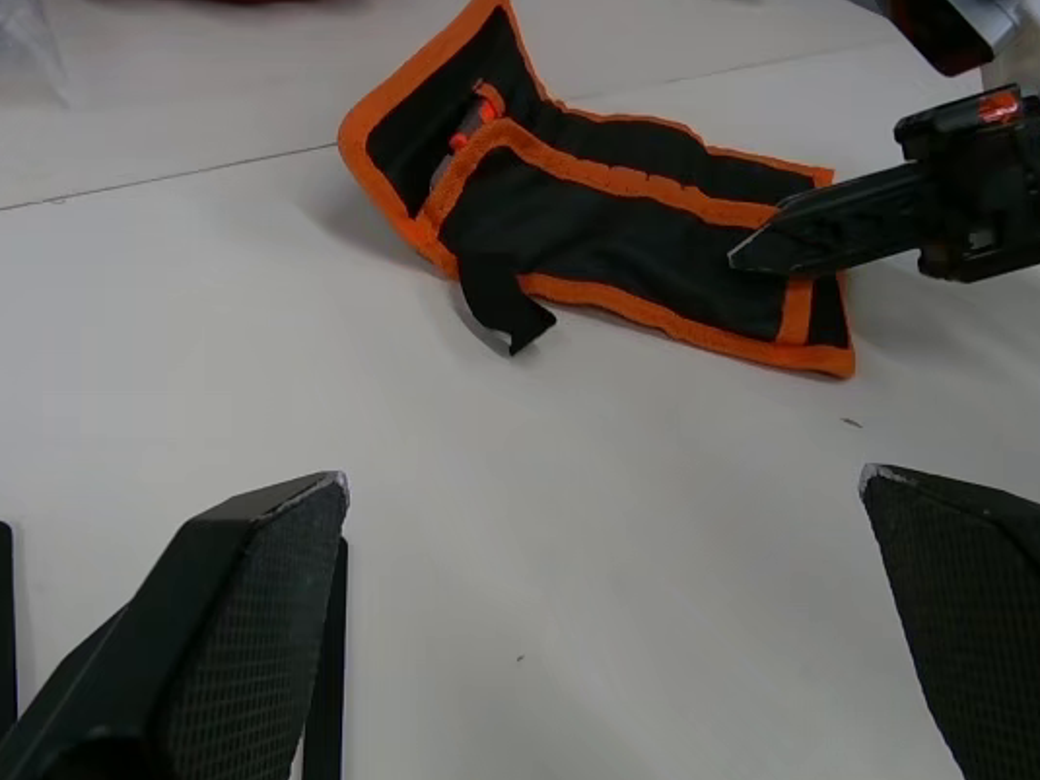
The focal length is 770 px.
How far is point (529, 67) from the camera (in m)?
0.346
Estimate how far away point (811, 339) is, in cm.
27.8
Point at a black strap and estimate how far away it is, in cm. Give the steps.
Location: (498, 304)
Edges: (475, 315), (518, 284)
Size in the image = sqrt((518 - 475)**2 + (315 - 284)**2) = 53 px
True size ~ 1.8 cm
Distance = focal length * true size / size in the image = 770 * 1.8 / 53 = 26.2 cm
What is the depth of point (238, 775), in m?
0.067
